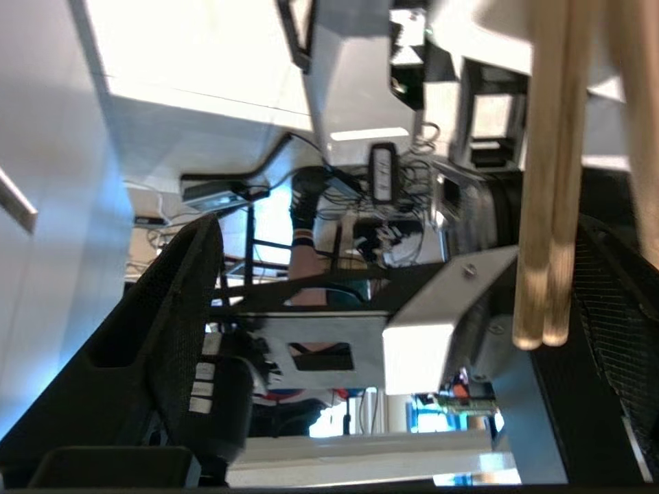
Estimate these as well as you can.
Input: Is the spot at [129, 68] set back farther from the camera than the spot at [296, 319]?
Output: Yes.
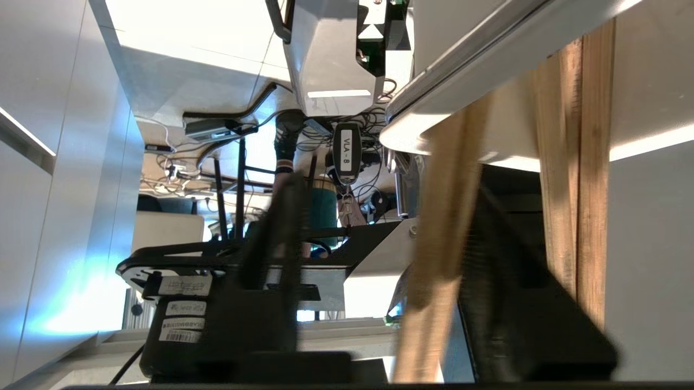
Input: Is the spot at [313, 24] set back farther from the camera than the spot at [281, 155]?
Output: No.
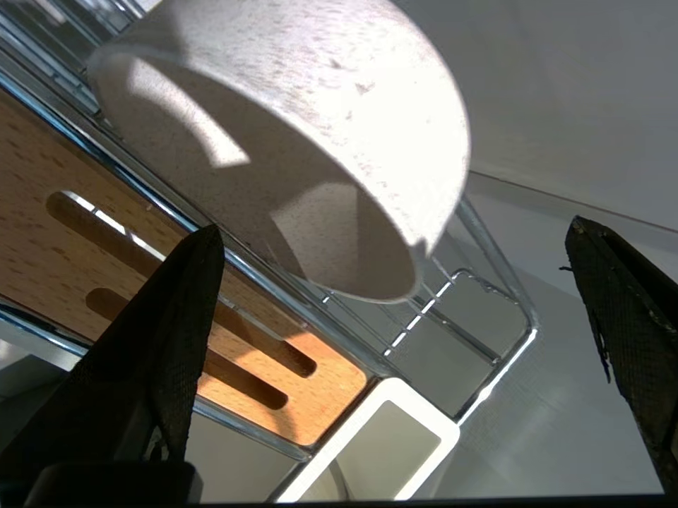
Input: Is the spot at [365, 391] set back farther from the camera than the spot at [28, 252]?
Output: Yes.
